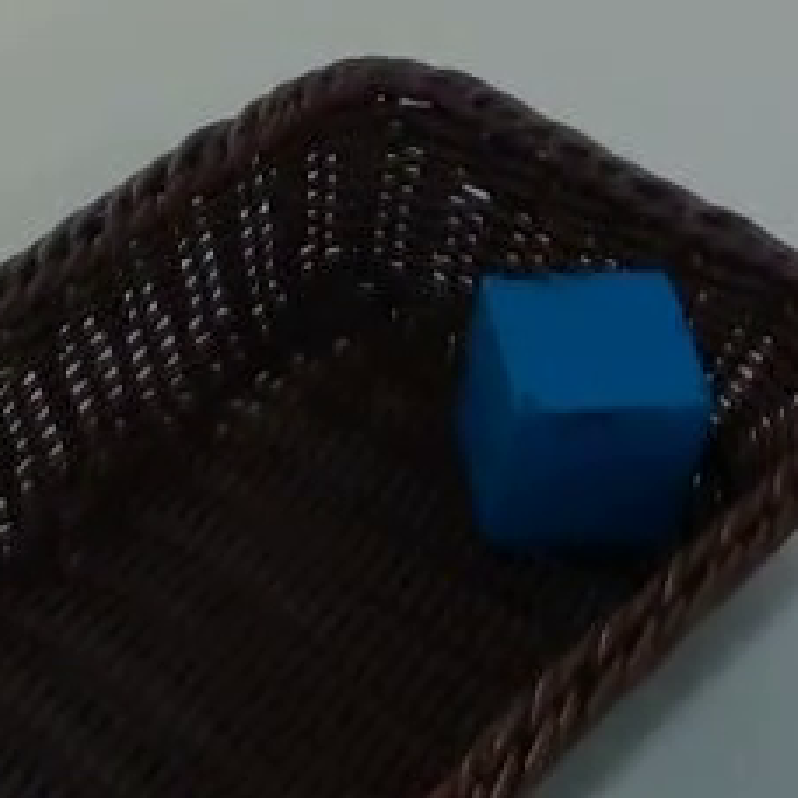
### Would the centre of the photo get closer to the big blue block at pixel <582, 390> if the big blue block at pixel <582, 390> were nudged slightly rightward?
no

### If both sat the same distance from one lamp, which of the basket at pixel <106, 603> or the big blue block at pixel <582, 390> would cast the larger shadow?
the basket

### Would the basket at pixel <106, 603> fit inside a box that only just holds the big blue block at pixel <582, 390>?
no

